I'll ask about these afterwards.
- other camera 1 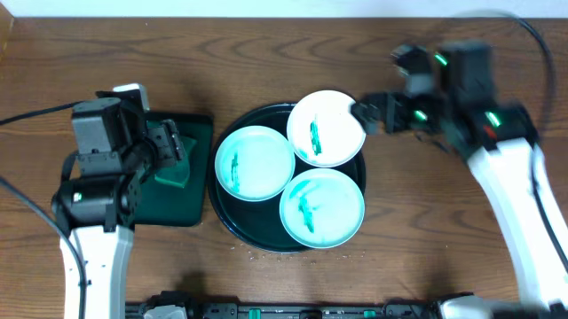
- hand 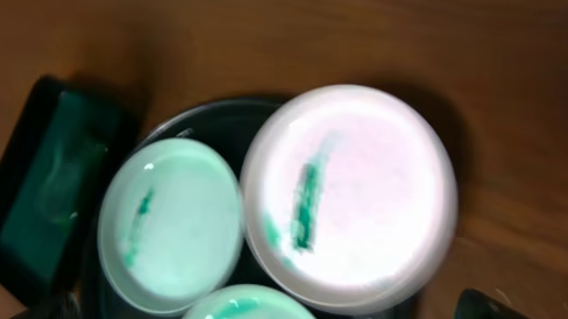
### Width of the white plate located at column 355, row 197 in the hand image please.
18.3 centimetres

